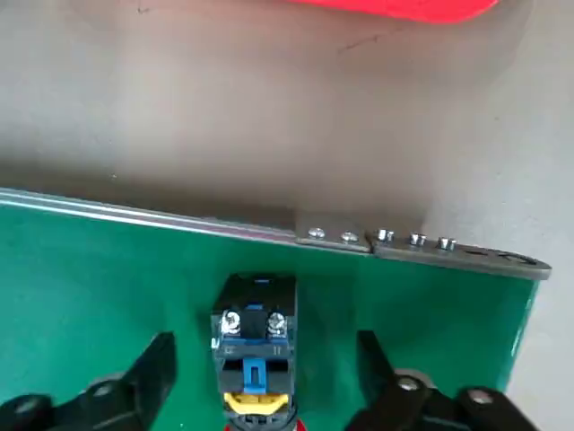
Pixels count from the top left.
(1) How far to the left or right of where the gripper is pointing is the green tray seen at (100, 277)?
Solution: left by 8.0 cm
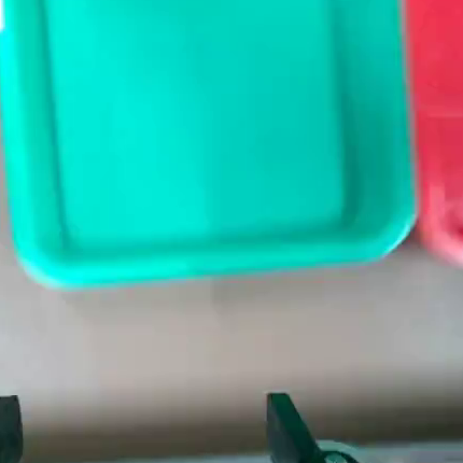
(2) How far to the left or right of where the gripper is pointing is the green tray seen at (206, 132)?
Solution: right by 3.4 cm
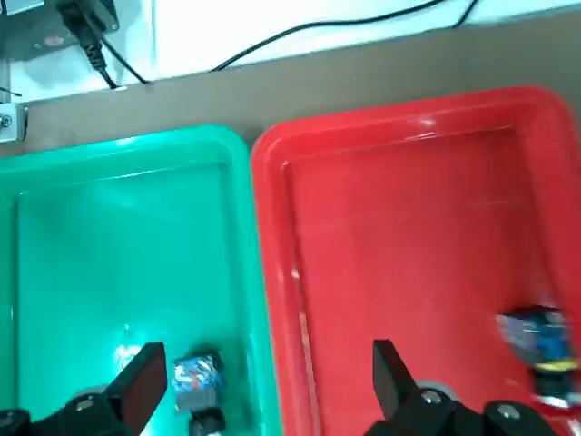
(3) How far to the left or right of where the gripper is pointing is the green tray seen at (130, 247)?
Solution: left by 14.2 cm
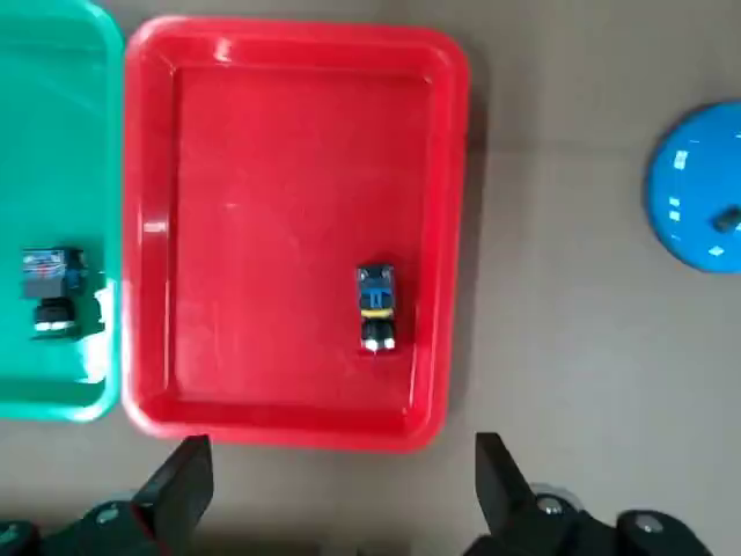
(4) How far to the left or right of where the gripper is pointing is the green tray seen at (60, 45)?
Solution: left by 24.8 cm
